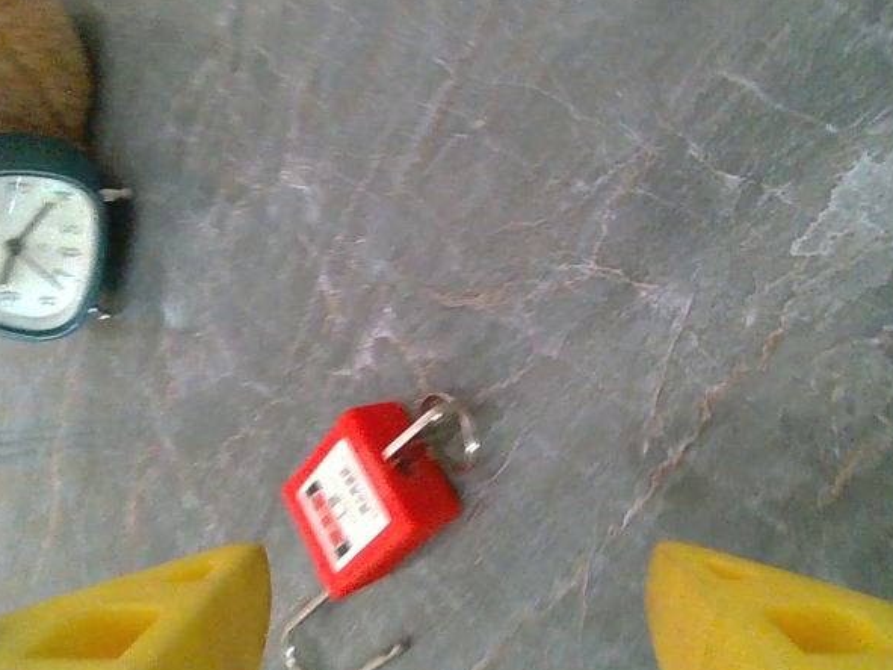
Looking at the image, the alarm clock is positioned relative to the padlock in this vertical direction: up.
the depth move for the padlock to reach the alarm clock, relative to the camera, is farther
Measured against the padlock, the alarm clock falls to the left in the image.
